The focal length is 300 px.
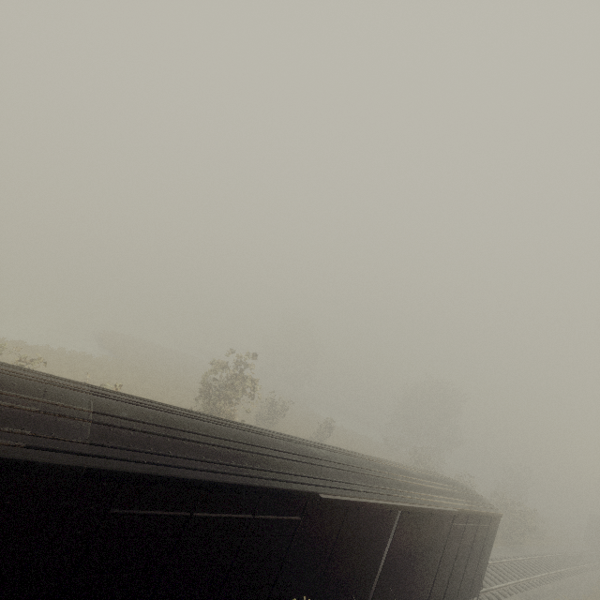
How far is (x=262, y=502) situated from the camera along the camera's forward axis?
5.93 metres

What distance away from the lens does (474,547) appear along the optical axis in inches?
498

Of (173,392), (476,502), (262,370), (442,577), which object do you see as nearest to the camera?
(442,577)

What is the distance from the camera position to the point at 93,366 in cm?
2497

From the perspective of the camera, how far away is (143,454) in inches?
193

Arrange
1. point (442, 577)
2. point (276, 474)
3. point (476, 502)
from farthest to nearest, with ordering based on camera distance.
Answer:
point (476, 502) > point (442, 577) > point (276, 474)

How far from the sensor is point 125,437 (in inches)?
197

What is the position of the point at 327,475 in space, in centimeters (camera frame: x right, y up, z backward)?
(72, -456, -779)

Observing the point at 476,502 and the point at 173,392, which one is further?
the point at 173,392

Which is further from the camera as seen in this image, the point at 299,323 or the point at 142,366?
the point at 299,323

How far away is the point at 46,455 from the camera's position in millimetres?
3926

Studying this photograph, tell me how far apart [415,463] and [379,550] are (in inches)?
1236

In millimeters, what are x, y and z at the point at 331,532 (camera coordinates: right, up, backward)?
(757, -5592, -7230)

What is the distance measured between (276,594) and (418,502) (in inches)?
212

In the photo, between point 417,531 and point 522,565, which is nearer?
point 417,531

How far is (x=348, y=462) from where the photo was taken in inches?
374
